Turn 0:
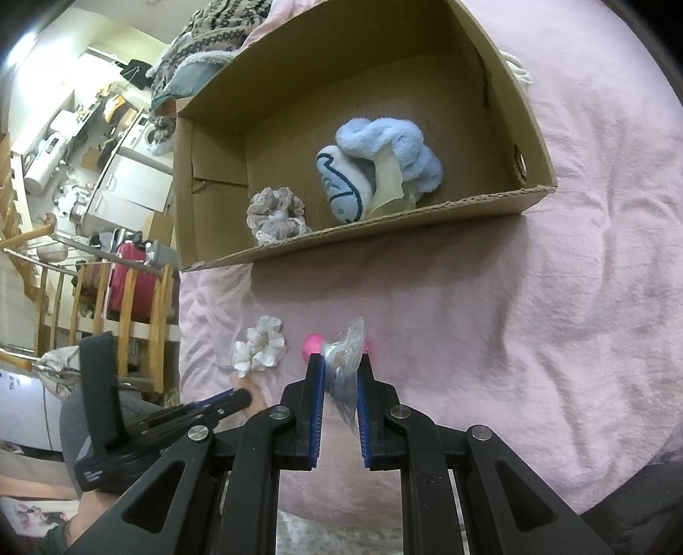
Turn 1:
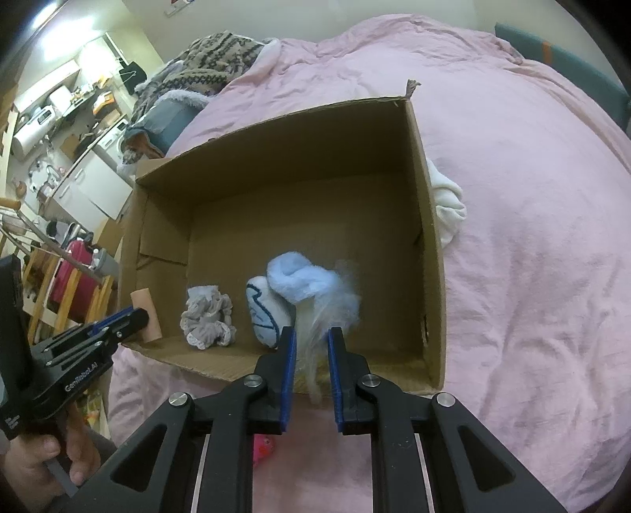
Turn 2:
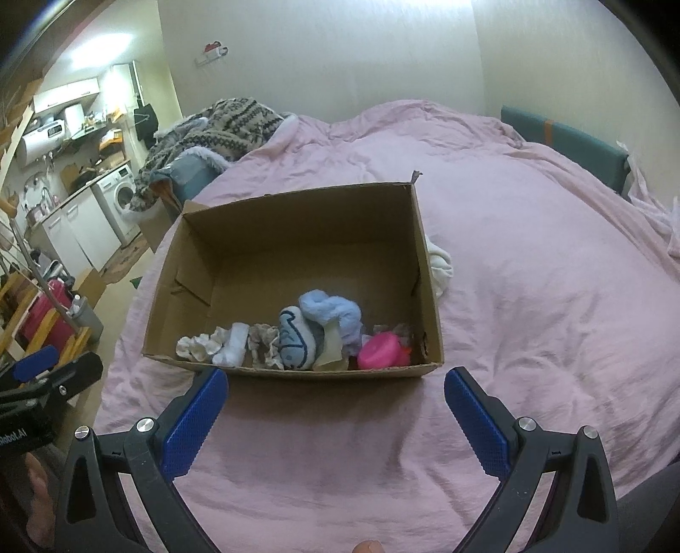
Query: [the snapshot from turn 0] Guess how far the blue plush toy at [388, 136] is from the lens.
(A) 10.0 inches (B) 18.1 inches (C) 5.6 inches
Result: (C)
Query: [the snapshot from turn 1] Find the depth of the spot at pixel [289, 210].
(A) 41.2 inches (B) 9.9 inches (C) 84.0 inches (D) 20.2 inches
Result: (B)
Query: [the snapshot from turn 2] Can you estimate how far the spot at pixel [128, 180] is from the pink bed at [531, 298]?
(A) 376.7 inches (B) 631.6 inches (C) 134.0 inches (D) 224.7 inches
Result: (C)
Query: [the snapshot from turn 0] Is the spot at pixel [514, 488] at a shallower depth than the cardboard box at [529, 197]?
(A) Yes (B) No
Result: (A)
